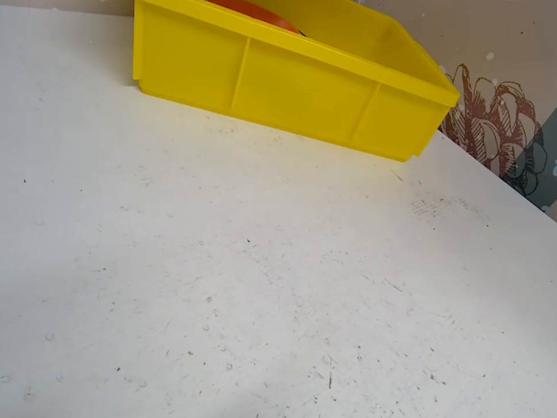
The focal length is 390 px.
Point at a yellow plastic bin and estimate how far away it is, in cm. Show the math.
Location: (288, 82)
Edges: (133, 2), (455, 87)
Size in the image = √((455 - 133)² + (87 - 2)²) = 333 px
Physical size ≈ 35.2 cm
Depth = focal length × physical size / size in the image = 390 × 35.2 / 333 = 41.2 cm
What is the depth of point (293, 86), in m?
0.416
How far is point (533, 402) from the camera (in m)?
0.315
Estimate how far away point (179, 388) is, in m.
0.218
